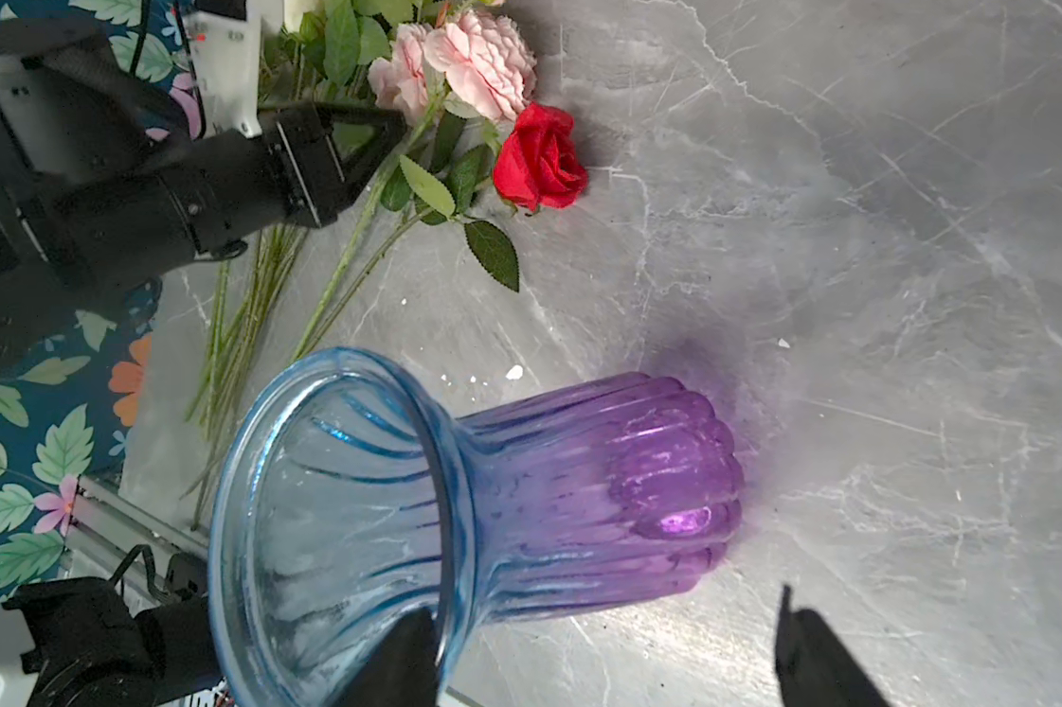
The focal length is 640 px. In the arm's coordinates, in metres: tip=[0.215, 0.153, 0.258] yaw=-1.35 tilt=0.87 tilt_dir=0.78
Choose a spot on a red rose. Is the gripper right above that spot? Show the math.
Red rose: at (538, 177)
Where the gripper would land: (878, 505)
Gap right in the image ≈ -0.171 m
Gap up in the image ≈ 0.177 m
Image right, in the arm's axes = (cos(yaw), sin(yaw)) = (cos(-1.35), sin(-1.35)) = (0.219, -0.976)
Image up, in the arm's axes = (-sin(yaw), cos(yaw)) = (0.976, 0.219)
Move = gap right × image right + gap up × image up = -0.171 × (0.219, -0.976) + 0.177 × (0.976, 0.219) = (0.135, 0.206) m
Goal = tip + move = (0.215, 0.153) + (0.135, 0.206) = (0.350, 0.359) m
Length of the move = √(0.135² + 0.206²) = 0.246 m
Lined up (within 0.02 m)? 0.246 ≥ 0.02, so no
